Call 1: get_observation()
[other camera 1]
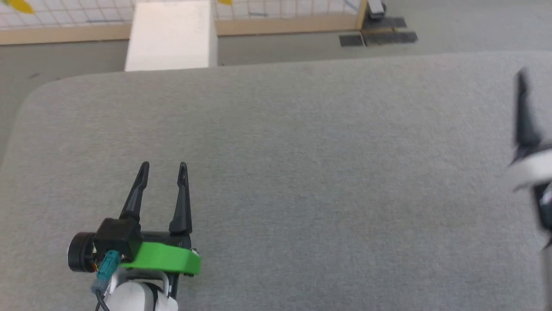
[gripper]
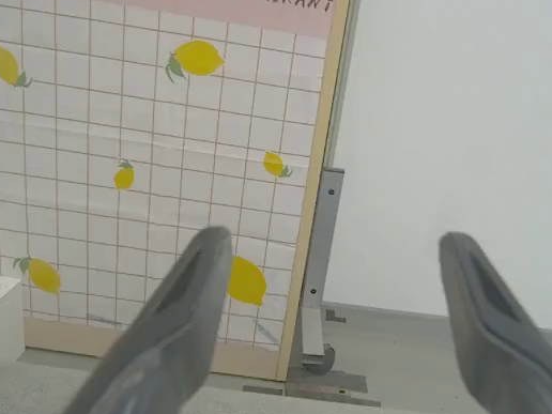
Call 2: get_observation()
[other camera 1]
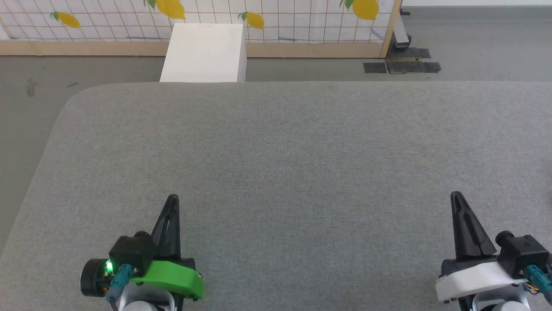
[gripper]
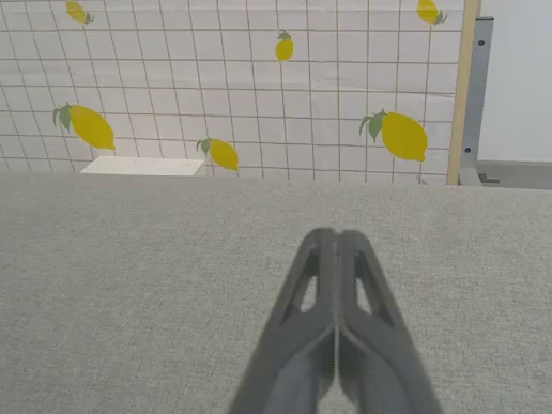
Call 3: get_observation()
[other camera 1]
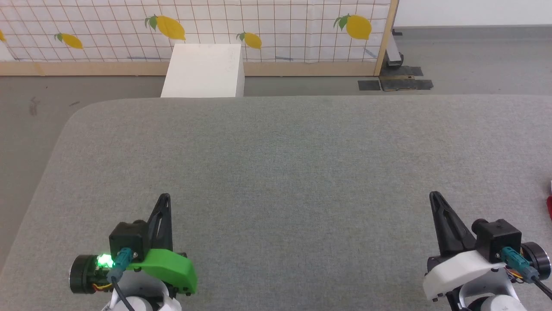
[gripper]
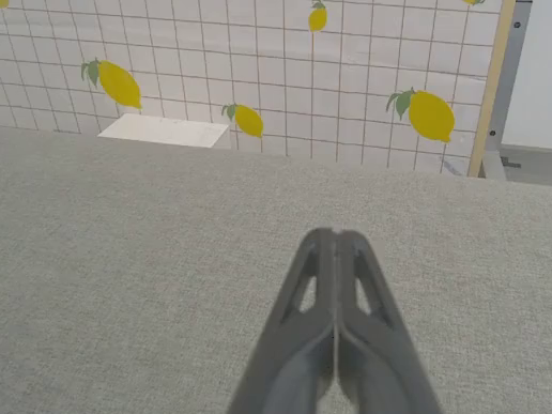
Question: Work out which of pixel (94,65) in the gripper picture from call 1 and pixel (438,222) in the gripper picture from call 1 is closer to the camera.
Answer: pixel (94,65) in the gripper picture from call 1

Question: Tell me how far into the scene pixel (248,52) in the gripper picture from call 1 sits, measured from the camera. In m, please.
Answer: 0.776 meters

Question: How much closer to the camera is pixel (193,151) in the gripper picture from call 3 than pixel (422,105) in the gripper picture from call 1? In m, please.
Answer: 0.468 meters

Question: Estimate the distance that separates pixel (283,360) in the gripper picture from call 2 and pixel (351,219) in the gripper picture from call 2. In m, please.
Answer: 0.309 meters

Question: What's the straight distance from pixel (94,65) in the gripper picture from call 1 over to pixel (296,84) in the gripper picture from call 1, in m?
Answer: 0.300 meters

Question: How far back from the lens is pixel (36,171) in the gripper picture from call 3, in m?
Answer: 0.441 meters

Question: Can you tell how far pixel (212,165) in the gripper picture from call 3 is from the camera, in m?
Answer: 0.449 meters

